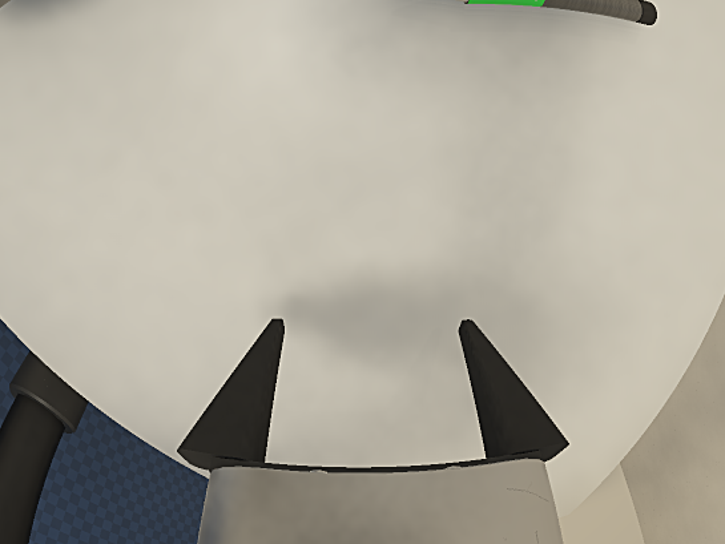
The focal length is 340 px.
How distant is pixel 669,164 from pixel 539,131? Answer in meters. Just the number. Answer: 0.078
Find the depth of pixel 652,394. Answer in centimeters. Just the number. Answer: 25.0
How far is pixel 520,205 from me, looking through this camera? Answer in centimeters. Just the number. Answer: 12.2
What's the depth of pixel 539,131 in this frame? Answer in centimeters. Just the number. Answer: 10.3
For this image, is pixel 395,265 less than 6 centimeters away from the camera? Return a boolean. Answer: False
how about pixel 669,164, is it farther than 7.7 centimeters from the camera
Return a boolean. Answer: True
